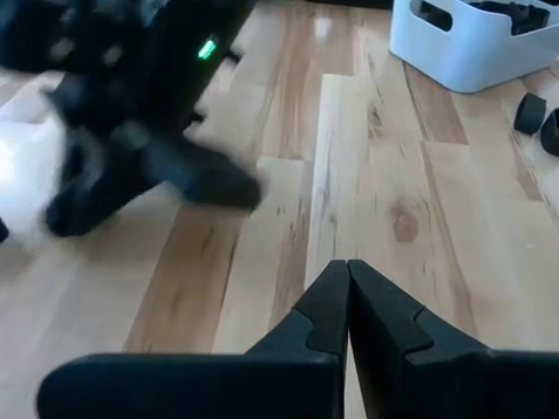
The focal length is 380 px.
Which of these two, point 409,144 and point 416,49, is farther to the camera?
point 416,49

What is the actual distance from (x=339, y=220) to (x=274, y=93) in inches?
6.55

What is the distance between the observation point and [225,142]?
1.021 ft

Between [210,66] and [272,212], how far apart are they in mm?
101

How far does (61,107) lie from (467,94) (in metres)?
0.353

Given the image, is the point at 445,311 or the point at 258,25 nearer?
the point at 445,311

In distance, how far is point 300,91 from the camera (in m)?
0.367

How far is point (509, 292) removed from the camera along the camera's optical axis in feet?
0.711

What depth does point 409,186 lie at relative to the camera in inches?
10.98

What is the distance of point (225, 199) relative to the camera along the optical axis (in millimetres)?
172

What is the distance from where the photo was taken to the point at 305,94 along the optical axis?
36.5cm

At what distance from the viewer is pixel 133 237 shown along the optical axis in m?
0.245

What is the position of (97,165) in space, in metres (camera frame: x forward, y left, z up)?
(0.202, 0.092, 0.022)

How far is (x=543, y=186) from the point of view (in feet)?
0.920

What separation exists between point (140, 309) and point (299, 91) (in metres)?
0.247

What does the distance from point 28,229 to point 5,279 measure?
3.6 cm

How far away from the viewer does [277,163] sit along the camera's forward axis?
0.968 feet

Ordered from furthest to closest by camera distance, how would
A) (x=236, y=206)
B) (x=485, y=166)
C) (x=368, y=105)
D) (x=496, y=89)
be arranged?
(x=496, y=89) → (x=368, y=105) → (x=485, y=166) → (x=236, y=206)

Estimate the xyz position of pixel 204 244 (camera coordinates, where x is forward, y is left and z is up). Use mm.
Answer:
(241, 46, -22)

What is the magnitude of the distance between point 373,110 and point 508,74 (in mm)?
164

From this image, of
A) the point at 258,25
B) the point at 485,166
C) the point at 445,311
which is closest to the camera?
the point at 445,311

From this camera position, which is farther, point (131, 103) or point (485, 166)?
point (485, 166)

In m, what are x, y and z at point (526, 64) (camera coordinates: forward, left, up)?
(0.384, -0.266, 0.156)
